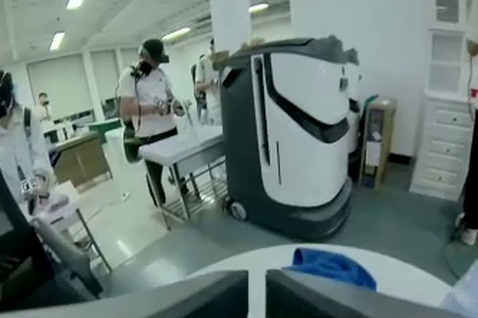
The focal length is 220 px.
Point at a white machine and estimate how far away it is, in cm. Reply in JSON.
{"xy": [282, 90], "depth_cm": 94.7}
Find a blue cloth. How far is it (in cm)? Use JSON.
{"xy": [326, 264], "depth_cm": 25.9}
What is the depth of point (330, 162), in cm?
106.0
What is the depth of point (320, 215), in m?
1.100
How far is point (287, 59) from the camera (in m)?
0.889
